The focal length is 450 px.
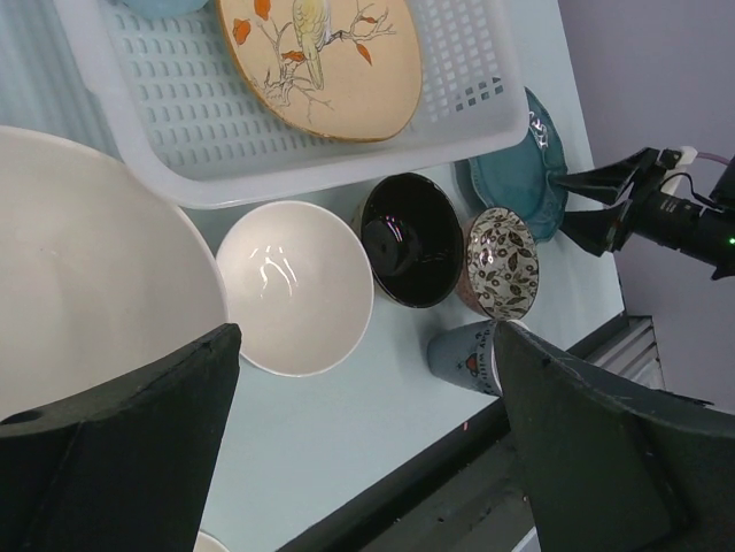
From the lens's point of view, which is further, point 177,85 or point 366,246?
point 366,246

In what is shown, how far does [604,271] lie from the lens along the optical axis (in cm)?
69.3

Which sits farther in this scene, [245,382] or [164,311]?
[245,382]

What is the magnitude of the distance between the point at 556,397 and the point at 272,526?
1.000 ft

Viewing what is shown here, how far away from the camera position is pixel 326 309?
1.136 feet

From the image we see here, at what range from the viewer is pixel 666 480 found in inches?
2.50

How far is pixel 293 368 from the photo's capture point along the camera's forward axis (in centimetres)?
29.6

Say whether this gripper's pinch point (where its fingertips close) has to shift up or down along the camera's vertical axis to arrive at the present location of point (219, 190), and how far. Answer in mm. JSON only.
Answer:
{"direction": "up", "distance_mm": 63}

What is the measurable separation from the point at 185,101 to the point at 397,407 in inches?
12.13

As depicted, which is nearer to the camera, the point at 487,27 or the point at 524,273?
the point at 487,27

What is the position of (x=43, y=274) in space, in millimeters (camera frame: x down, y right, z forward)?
(-3, -194, 262)

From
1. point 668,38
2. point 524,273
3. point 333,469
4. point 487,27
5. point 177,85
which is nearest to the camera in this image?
point 177,85

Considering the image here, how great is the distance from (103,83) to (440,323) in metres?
0.350

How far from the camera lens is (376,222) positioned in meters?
0.402

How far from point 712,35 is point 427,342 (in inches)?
23.69

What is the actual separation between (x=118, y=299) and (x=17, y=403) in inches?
3.00

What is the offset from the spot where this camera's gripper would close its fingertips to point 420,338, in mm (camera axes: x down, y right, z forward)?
(40, 51, 293)

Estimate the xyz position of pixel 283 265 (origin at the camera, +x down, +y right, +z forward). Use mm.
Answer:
(-11, -70, 356)

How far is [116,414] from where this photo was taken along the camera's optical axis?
78 millimetres

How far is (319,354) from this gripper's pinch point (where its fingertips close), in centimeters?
17.3

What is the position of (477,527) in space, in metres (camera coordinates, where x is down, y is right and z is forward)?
(0.257, 0.110, 0.462)

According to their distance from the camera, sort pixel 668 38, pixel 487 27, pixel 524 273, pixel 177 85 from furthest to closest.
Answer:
pixel 668 38 > pixel 524 273 > pixel 487 27 > pixel 177 85

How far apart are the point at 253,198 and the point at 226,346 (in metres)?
0.124

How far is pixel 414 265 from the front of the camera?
16.32 inches

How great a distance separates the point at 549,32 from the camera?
658 mm

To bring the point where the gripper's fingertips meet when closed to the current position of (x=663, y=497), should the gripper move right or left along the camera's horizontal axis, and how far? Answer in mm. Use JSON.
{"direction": "right", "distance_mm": 44}

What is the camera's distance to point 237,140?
0.339 metres
